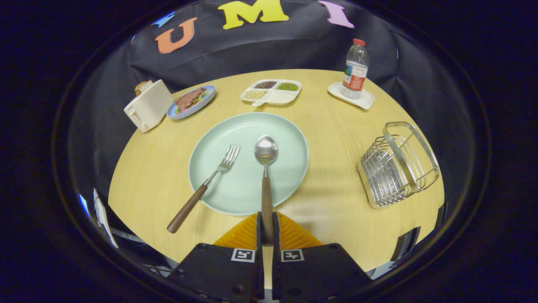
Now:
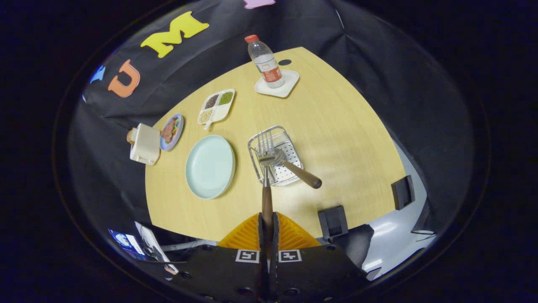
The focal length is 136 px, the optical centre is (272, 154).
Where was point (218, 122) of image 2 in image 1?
[273, 106]
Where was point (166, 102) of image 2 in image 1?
[197, 76]
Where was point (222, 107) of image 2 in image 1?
[283, 92]
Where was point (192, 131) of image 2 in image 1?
[227, 105]
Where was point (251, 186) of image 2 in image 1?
[322, 205]
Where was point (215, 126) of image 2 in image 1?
[266, 109]
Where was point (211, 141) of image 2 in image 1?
[260, 121]
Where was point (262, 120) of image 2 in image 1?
[341, 122]
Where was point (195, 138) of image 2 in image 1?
[227, 115]
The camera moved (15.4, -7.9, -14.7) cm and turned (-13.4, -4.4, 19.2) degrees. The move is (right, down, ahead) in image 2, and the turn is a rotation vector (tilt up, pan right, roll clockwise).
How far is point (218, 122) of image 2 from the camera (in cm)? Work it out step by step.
Match in image 1: (273, 106)
Lens distortion: too large to triangulate
Depth: about 42.9 cm
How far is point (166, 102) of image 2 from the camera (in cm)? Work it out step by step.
Match in image 1: (197, 76)
Lens distortion: too large to triangulate
Depth: about 64.7 cm
